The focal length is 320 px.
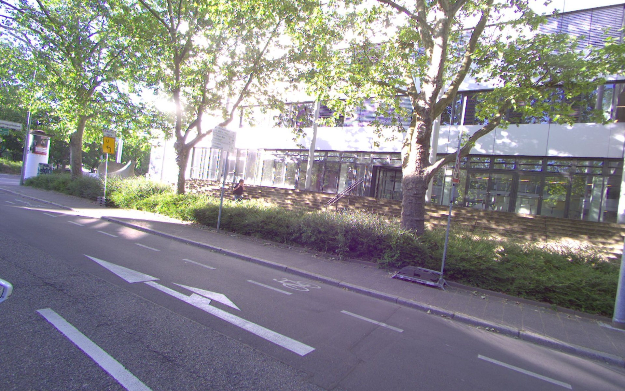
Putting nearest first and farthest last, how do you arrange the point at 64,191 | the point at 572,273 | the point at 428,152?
the point at 572,273
the point at 428,152
the point at 64,191

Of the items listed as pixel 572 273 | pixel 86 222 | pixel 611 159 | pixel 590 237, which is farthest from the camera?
pixel 611 159

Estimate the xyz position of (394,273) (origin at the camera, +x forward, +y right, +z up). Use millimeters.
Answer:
(8004, 2005, -1648)

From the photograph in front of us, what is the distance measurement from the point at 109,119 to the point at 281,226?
57.9 feet

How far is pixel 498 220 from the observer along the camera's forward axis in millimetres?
14079

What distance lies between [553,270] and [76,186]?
21023mm

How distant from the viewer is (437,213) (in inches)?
607

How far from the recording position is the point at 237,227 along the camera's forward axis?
11101mm

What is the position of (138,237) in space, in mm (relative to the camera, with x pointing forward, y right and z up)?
(9203, -5033, -909)

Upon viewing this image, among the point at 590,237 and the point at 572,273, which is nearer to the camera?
the point at 572,273

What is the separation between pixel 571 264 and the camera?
24.4 ft

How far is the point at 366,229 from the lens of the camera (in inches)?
339

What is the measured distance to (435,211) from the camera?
15.5 metres

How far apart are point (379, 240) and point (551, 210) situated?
56.6 ft

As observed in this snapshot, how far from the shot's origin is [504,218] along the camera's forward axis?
14.2 meters

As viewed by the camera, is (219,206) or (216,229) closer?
(216,229)

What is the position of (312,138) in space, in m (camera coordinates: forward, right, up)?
(20.39, -0.05, 3.99)

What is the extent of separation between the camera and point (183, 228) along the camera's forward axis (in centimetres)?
1132

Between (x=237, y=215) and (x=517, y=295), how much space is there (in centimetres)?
873

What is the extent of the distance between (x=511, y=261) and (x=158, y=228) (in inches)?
416

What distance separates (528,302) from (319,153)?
2494cm

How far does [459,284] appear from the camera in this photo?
7.38 meters

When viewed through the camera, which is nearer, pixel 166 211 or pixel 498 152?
pixel 166 211
